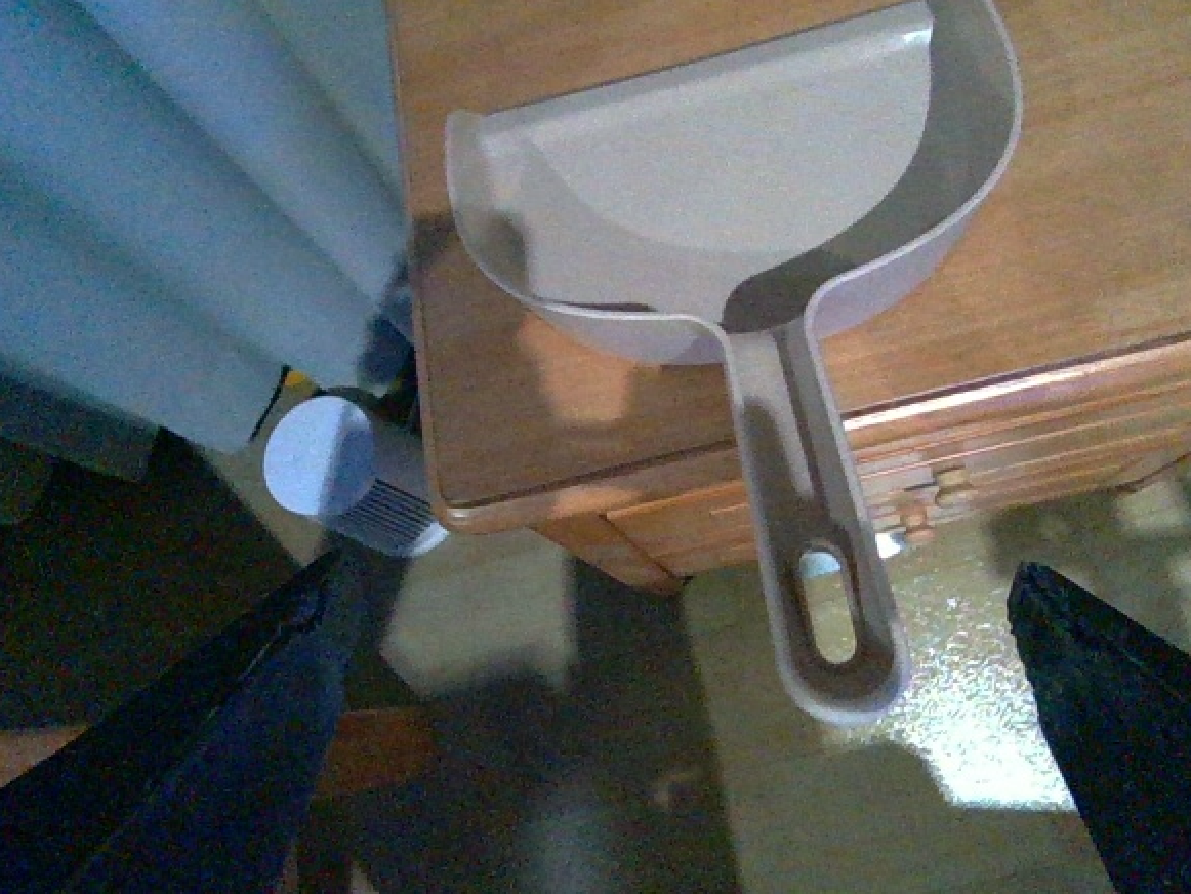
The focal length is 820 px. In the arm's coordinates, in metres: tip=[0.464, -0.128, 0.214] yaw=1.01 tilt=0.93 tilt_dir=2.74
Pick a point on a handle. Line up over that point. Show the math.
Handle: at (808, 509)
Where the gripper would land: (761, 727)
Gap right in the image ≈ 0.023 m
Gap up in the image ≈ 0.044 m
Image right, in the arm's axes = (cos(yaw), sin(yaw)) = (cos(1.01), sin(1.01)) = (0.532, 0.847)
Image up, in the arm's axes = (-sin(yaw), cos(yaw)) = (-0.847, 0.532)
Move = gap right · image right + gap up · image up = 0.023 · (0.532, 0.847) + 0.044 · (-0.847, 0.532) = (-0.025, 0.043) m
Goal = tip + move = (0.464, -0.128) + (-0.025, 0.043) = (0.439, -0.085) m
Distance to move = √((-0.025)² + 0.043²) = 0.050 m
Lined up before moving (within 0.02 m)? 0.050 ≥ 0.02, so no
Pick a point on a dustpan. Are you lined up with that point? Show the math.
Dustpan: at (726, 208)
Where the gripper would land: (761, 727)
Gap right in the image ≈ 0.003 m
Gap up in the image ≈ 0.191 m
Image right, in the arm's axes = (cos(yaw), sin(yaw)) = (cos(1.01), sin(1.01)) = (0.532, 0.847)
Image up, in the arm's axes = (-sin(yaw), cos(yaw)) = (-0.847, 0.532)
Move = gap right · image right + gap up · image up = 0.003 · (0.532, 0.847) + 0.191 · (-0.847, 0.532) = (-0.160, 0.104) m
Goal = tip + move = (0.464, -0.128) + (-0.160, 0.104) = (0.304, -0.024) m
Distance to move = √((-0.160)² + 0.104²) = 0.191 m
Lined up (within 0.02 m)? 0.191 ≥ 0.02, so no
